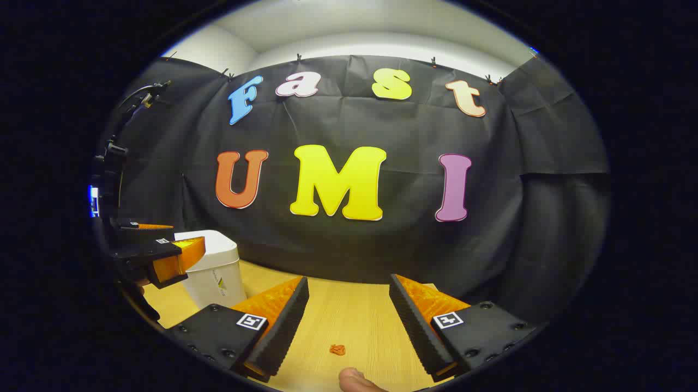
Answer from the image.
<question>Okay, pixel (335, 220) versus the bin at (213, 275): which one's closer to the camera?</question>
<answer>bin at (213, 275)</answer>
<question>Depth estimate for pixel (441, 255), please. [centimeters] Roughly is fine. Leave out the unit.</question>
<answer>62</answer>
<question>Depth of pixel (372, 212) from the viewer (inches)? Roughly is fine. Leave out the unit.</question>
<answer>25</answer>
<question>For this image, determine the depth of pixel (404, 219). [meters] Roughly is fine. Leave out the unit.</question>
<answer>0.62</answer>
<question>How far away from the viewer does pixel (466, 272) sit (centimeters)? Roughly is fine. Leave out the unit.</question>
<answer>60</answer>
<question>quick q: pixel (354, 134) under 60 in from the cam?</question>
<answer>yes</answer>
